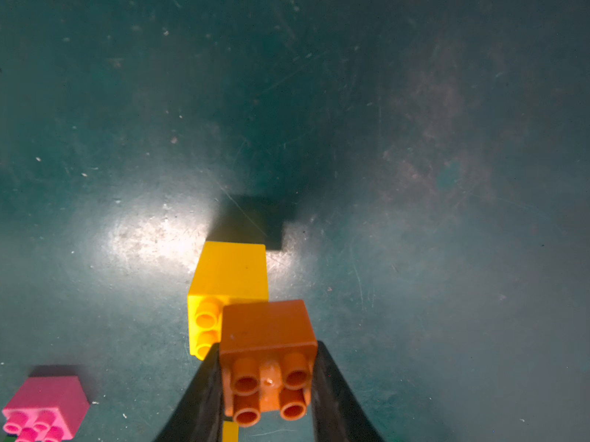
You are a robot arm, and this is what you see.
<question>If the gripper were to line up with the pink brick at pixel column 45, row 410, would it shift left or right?
A) right
B) left</question>
<answer>B</answer>
<question>What would it take, sideways and vertically, for the arm to point at the orange square brick at pixel column 269, row 341?
A) right by 0.2cm, then down by 2.4cm
B) right by 0.2cm, then up by 2.4cm</question>
<answer>B</answer>
<question>The pink brick at pixel column 45, row 410 — how far ahead of the fingertips along the approach axis?</question>
<answer>2.2cm.</answer>
<question>How far apart are the fingertips and the yellow brick at pixel column 229, row 280?
A) 14.4cm
B) 6.6cm
C) 3.1cm
D) 31.2cm</question>
<answer>C</answer>
<question>In the end effector frame, what up/down move lines me up with the pink brick at pixel column 45, row 410?
A) up by 7.6cm
B) down by 7.6cm</question>
<answer>B</answer>
